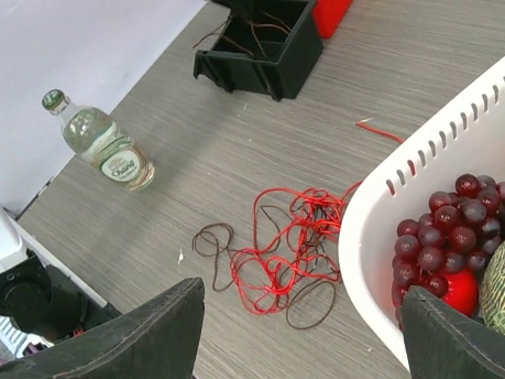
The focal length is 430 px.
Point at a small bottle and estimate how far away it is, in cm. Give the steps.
Location: (92, 134)
Edges: (49, 91), (144, 186)
Size in the image = sqrt((144 - 49)**2 + (186 - 91)**2) = 134 px
True size ~ 16.6 cm
Depth = focal length * true size / size in the image = 430 * 16.6 / 134 = 53.3 cm
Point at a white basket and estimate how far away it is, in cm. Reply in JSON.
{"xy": [481, 134], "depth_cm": 36.9}
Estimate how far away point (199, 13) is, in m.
0.78
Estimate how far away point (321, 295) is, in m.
0.47
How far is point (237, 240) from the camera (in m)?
0.53
